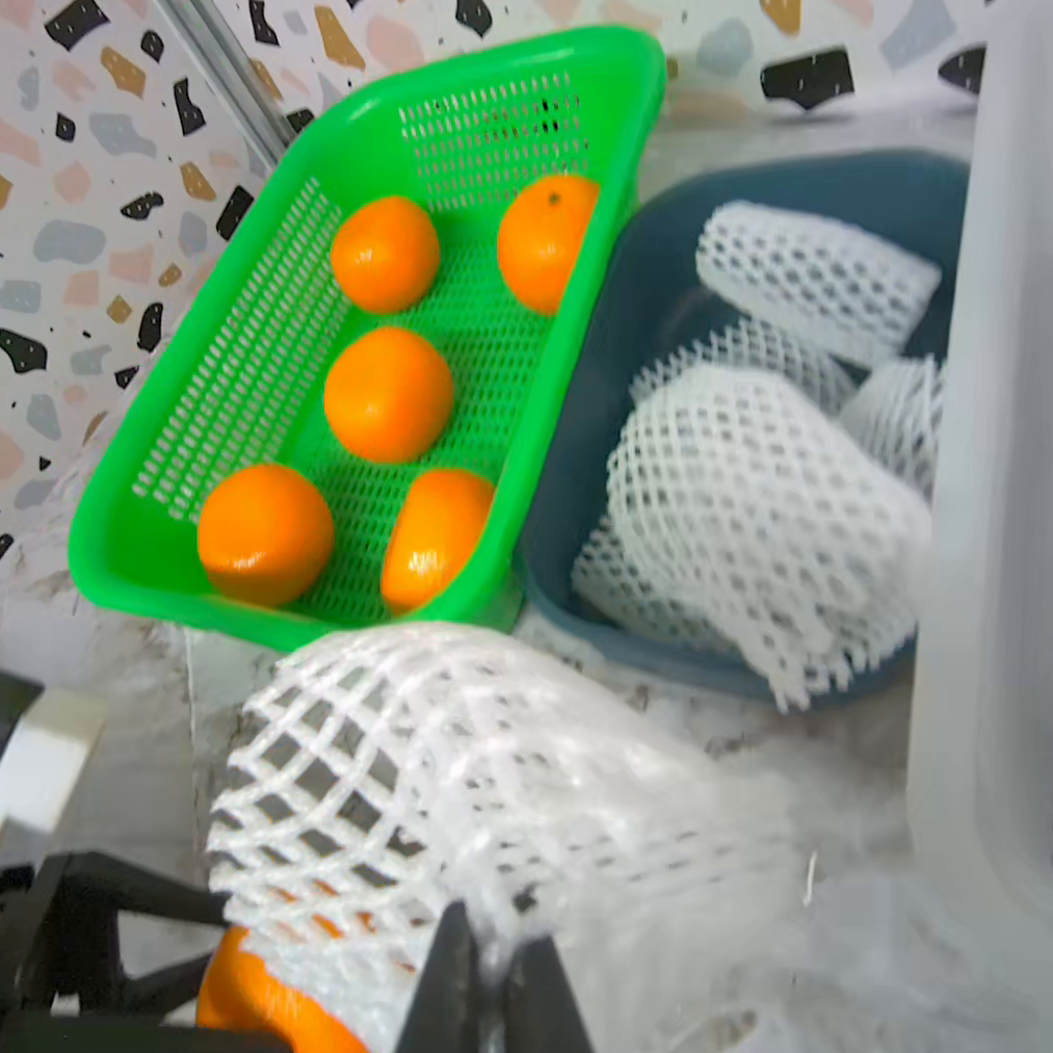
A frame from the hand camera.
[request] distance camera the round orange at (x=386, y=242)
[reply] approx. 0.460 metres
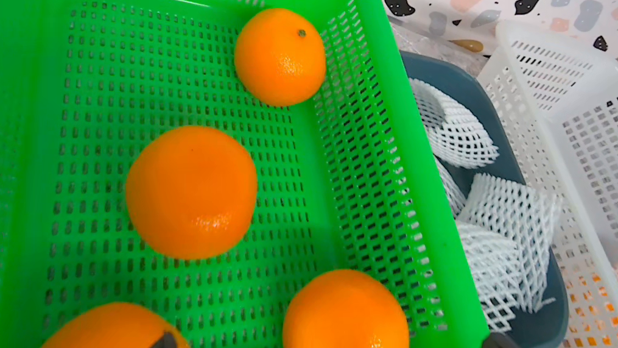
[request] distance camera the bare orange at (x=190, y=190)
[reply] approx. 0.220 metres
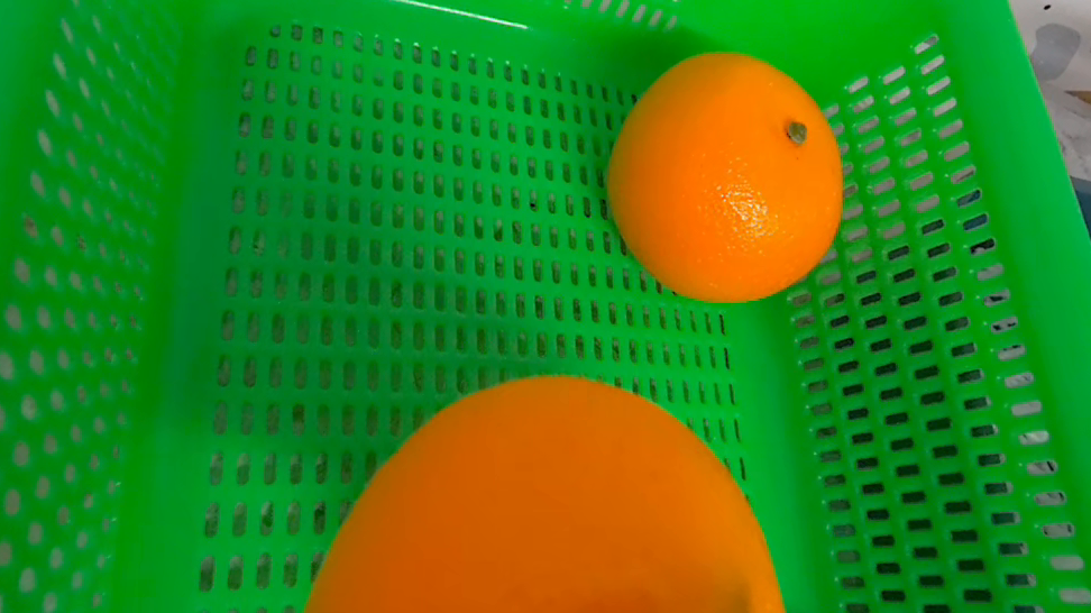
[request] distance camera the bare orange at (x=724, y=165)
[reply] approx. 0.217 metres
